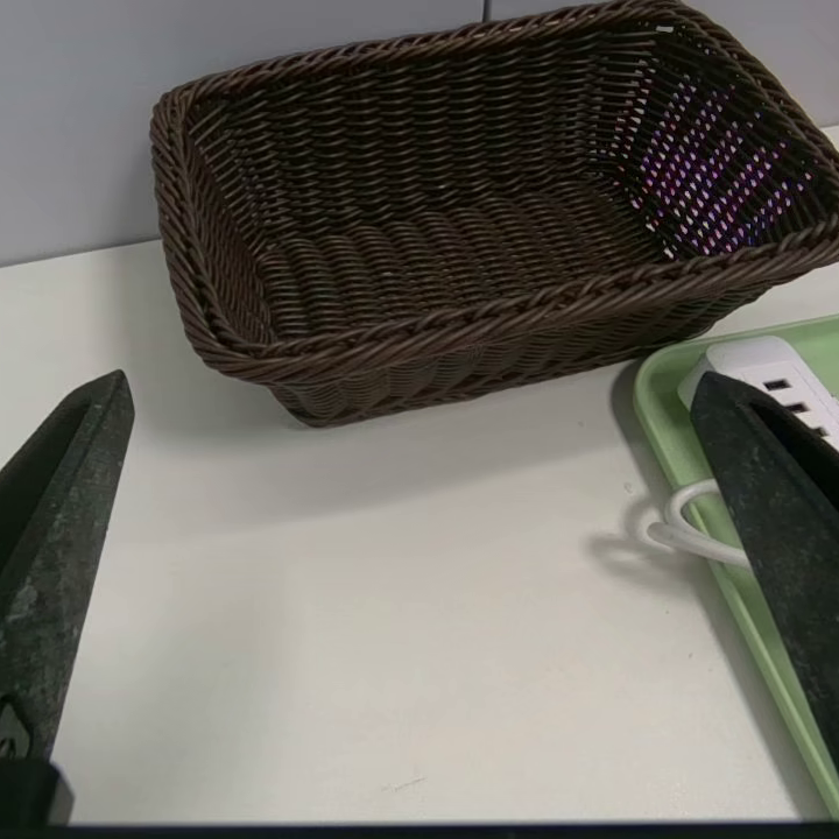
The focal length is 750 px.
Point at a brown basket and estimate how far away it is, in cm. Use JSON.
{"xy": [479, 205], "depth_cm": 45.8}
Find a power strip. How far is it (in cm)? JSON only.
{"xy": [759, 362], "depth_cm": 34.8}
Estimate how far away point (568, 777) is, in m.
0.29
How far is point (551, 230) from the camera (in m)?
0.45
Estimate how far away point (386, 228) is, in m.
0.45
